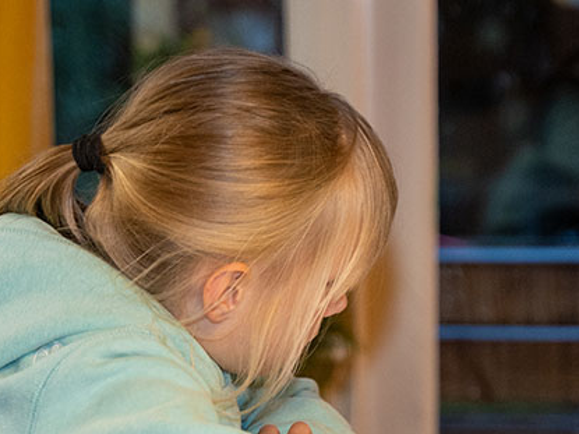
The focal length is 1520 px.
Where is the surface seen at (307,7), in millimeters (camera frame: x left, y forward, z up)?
(-41, 3315, 448)

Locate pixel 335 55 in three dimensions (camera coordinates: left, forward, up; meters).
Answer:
(-0.10, 3.28, 0.34)

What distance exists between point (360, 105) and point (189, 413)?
2.21 m

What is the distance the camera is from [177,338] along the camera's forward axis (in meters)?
1.24

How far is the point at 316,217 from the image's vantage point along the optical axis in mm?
1336

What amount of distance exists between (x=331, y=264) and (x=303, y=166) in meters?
0.10

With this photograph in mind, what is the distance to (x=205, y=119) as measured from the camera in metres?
1.31

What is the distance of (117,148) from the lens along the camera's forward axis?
4.43 feet

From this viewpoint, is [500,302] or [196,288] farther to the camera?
[500,302]

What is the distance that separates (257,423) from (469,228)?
1879 millimetres

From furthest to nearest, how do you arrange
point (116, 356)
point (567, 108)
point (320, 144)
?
point (567, 108)
point (320, 144)
point (116, 356)

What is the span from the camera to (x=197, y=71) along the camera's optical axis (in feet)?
4.47

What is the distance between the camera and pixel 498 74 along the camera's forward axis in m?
3.27

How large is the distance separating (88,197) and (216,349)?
0.18 meters

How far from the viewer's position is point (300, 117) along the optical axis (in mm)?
1342

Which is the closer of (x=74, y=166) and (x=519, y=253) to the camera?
(x=74, y=166)

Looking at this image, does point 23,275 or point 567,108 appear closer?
point 23,275

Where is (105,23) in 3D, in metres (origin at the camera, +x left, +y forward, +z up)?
(0.40, 3.41, 0.42)

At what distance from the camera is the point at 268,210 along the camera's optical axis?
1.30 meters

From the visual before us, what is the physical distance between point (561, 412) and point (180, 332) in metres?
2.23

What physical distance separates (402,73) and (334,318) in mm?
573

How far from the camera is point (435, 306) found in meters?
3.32

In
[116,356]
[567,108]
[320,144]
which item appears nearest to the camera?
[116,356]
